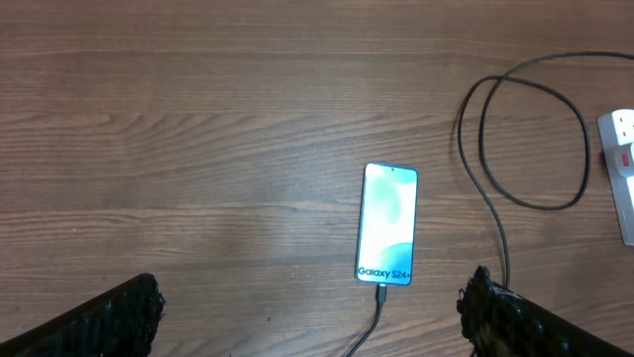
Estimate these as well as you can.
* **estimated 3D distance, the white adapter located at (x=615, y=122) to the phone located at (x=390, y=181) (centimeters):** 37.0
* **physical length of the phone (centimeters):** 15.6
* **the phone width (centimeters):** 7.7
